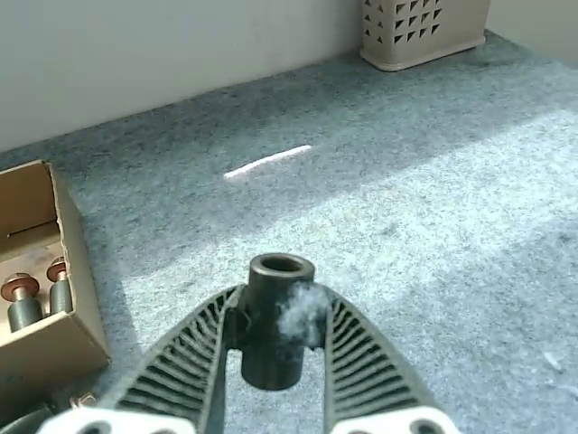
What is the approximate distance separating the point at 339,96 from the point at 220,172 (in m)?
0.160

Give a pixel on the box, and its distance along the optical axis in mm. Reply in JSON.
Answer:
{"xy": [35, 262], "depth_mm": 290}

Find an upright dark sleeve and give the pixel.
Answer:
(280, 271)

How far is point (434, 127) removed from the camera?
0.374 meters

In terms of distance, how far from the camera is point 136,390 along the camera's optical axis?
81mm

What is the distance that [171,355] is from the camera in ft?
0.298

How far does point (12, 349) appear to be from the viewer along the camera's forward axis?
0.634 feet

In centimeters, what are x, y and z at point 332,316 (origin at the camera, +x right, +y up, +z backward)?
(0.9, -2.6, -10.7)

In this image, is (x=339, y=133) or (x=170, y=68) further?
(x=170, y=68)

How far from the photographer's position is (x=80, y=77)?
0.395 meters

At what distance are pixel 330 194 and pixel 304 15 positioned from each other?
24.2 cm

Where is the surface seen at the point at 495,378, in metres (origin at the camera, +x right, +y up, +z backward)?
(0.100, -0.082, -0.210)

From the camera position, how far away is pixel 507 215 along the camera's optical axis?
0.290 meters

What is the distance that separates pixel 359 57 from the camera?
1.603ft

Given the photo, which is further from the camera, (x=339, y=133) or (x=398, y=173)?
(x=339, y=133)

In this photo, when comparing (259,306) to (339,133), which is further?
(339,133)

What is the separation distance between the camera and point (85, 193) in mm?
346

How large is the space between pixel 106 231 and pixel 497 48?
459mm

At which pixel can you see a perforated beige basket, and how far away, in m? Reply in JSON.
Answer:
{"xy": [424, 28], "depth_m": 0.437}

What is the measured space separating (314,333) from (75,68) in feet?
1.290
